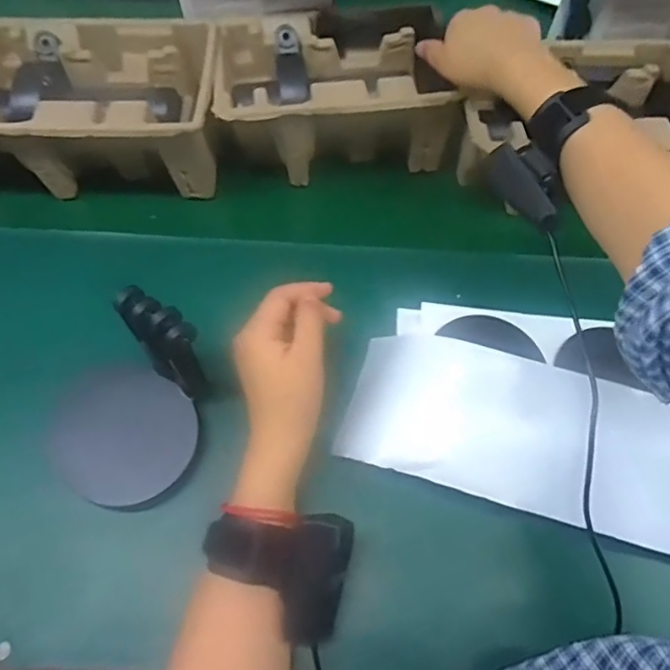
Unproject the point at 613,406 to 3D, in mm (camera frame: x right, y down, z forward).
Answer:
(217, 55, 423)

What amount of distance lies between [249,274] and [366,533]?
24.6 centimetres

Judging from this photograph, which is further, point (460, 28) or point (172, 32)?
point (172, 32)

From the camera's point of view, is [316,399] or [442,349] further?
[442,349]

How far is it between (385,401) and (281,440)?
9.8 cm

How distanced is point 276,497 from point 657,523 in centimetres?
27.6

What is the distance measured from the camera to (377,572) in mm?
458

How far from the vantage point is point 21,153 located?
512 millimetres

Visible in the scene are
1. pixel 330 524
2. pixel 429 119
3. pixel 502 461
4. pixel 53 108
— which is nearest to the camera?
pixel 330 524

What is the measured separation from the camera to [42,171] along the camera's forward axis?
1.735 ft

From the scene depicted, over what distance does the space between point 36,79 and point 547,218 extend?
47.1cm

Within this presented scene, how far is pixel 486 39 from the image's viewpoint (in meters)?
0.412

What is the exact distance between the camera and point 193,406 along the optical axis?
0.442 meters

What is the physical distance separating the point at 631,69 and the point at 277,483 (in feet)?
1.626

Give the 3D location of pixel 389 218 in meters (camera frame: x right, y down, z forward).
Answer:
(0.062, -0.133, 0.614)

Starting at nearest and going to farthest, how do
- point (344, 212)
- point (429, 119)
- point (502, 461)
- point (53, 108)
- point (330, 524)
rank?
1. point (330, 524)
2. point (502, 461)
3. point (53, 108)
4. point (429, 119)
5. point (344, 212)

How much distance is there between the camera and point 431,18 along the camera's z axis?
0.530 m

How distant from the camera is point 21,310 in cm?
49.7

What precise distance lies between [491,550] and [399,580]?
7.8 centimetres

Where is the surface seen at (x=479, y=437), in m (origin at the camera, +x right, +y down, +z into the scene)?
(0.106, 0.074, 0.404)

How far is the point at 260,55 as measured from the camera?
55.1cm

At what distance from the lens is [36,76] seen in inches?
20.07
